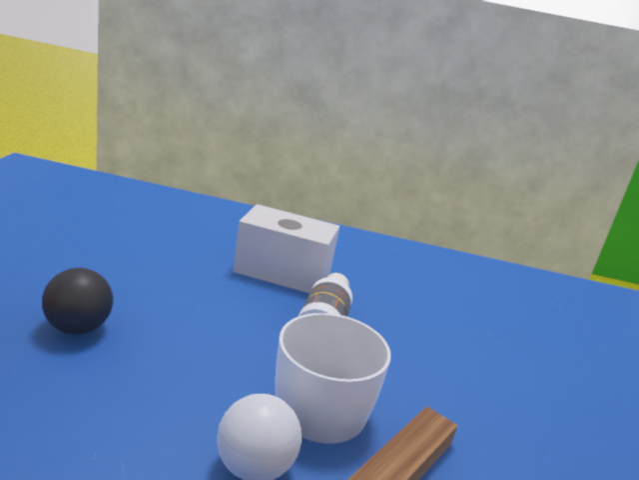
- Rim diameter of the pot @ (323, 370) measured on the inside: 0.096m
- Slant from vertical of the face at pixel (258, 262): 0 degrees
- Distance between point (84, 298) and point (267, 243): 0.242m
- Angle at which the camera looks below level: 25 degrees
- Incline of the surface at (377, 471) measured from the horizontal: 0 degrees
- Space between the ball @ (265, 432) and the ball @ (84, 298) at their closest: 0.184m
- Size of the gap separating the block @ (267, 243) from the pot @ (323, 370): 0.159m
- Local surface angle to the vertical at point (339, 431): 9 degrees
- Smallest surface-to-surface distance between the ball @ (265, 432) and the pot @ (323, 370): 0.017m
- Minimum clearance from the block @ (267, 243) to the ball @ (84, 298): 0.182m
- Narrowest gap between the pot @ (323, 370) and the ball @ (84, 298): 0.181m
